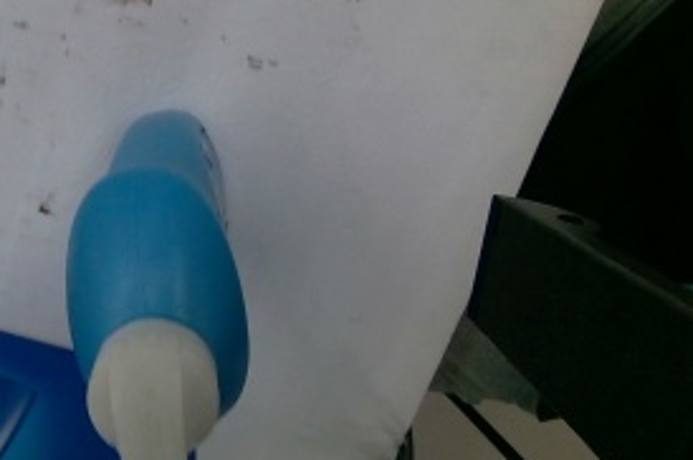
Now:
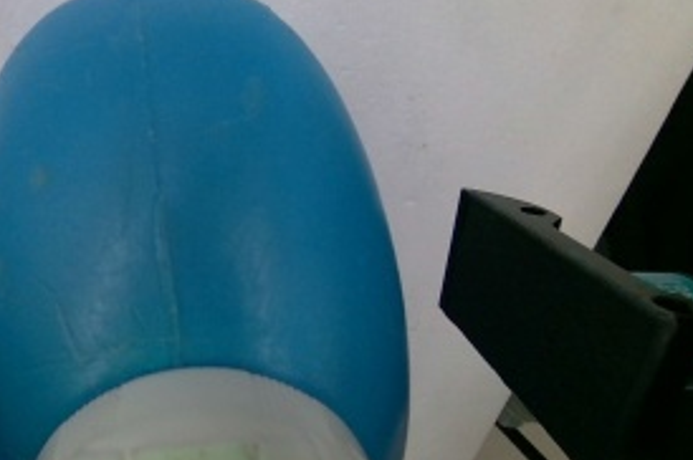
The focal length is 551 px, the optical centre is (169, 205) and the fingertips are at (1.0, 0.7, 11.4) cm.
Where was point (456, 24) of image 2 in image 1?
[369, 106]
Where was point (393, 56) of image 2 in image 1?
[326, 130]
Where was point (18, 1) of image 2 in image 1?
[69, 103]
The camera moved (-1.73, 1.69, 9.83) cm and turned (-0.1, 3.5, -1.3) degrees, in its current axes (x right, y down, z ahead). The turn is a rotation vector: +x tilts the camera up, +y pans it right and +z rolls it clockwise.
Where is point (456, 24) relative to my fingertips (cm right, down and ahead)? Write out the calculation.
In image 1: (369, 106)
Lens distortion: small
With the camera's turn undone = (369, 106) rotated by (0.1, -3.5, 1.3) degrees = (334, 111)
Shift in x = 334 - 456 = -122 px
Pixels from centre = 334 - 169 = 165 px
Depth = (focal length * move right - pixels from centre * move ahead) / shift = (551 * (-1.73) - 165 * 9.83) / (-122) = (-953.23 - 1621.95) / (-122) = -2575.18 / (-122) = 21.1 cm
Right of the camera = (x - centre x) * depth / focal length = (456 - 169) * 21.1 / 551 = 11.0 cm
Down from the camera = (y - centre y) * depth / focal length = (24 - 205) * 21.1 / 551 = -6.9 cm
Offset = (right, down, depth) - fingertips = (11.0, -6.9, 21.1) - (1.0, 0.7, 11.4) = (10.0, -7.6, 9.7) cm
Between the fingers? no
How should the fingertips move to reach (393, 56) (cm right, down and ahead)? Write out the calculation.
In image 1: (326, 130)
Lens distortion: small
With the camera's turn undone = (326, 130) rotated by (0.1, -3.5, 1.3) degrees = (292, 133)
Shift in x = 292 - 393 = -101 px
Pixels from centre = 292 - 169 = 123 px
Depth = (focal length * move right - pixels from centre * move ahead) / shift = (551 * (-1.73) - 123 * 9.83) / (-101) = (-953.23 - 1209.09) / (-101) = -2162.32 / (-101) = 21.4 cm
Right of the camera = (x - centre x) * depth / focal length = (393 - 169) * 21.4 / 551 = 8.7 cm
Down from the camera = (y - centre y) * depth / focal length = (56 - 205) * 21.4 / 551 = -5.8 cm
Offset = (right, down, depth) - fingertips = (8.7, -5.8, 21.4) - (1.0, 0.7, 11.4) = (7.7, -6.5, 10.0) cm
Between the fingers? no
